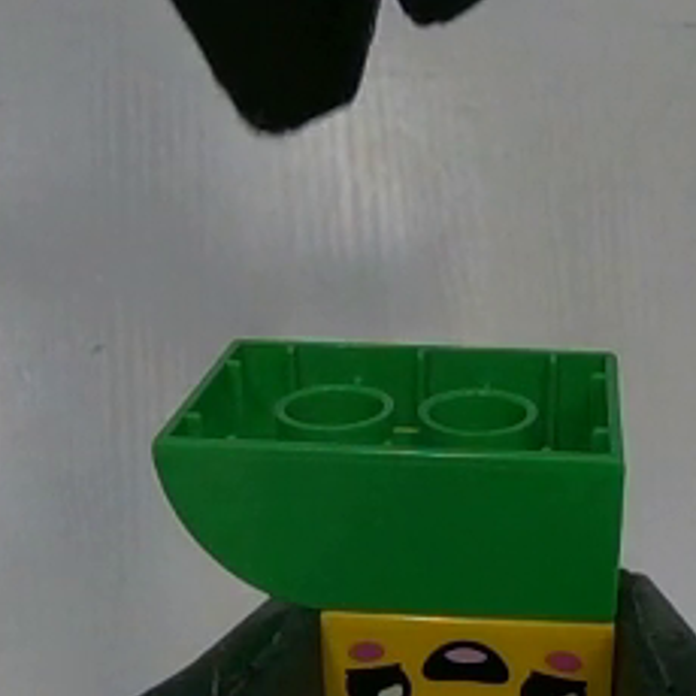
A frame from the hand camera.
Which way across the photo must the yellow face lego at (506, 691) be dragged so that it reaches the green lego at (379, 479)? Select right or left.
A: left
B: right
A

Select down or up: on screen, which way is the green lego at (379, 479) from the yellow face lego at (506, 691)?
A: down
B: up
B

Quick check: is the green lego at (379, 479) more than 10cm wide?
A: Yes
B: No
B

